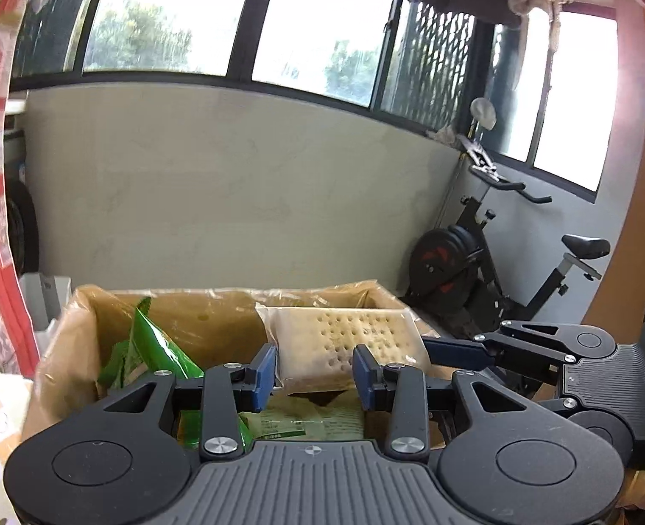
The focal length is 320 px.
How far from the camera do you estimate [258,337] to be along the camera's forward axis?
0.297m

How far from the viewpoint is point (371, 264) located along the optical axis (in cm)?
183.9

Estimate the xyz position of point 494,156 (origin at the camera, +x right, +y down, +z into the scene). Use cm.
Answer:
(107.0, -66.4, 168.8)

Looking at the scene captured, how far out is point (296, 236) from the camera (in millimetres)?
1539

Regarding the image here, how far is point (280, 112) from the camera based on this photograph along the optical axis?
1.240 metres

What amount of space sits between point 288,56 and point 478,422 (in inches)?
62.21

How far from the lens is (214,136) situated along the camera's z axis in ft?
3.803

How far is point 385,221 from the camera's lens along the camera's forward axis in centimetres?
174.3

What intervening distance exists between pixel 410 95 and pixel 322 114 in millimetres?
719

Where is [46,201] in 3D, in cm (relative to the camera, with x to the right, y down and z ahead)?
(-110.0, -26.4, 88.9)

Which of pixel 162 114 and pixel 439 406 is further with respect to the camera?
pixel 162 114

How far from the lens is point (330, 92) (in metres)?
1.434

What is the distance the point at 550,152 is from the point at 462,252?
85.2 cm

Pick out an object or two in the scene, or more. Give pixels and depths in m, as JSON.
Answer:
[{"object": "black exercise bike", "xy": [481, 266], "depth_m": 1.443}, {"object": "green foil snack bag", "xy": [159, 351], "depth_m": 0.151}, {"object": "open brown cardboard box", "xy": [219, 317], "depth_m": 0.278}]

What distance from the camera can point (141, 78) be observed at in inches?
38.55

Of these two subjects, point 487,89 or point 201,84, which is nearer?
point 201,84

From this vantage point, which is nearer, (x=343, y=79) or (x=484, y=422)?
(x=484, y=422)

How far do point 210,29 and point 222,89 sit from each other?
1.136 ft
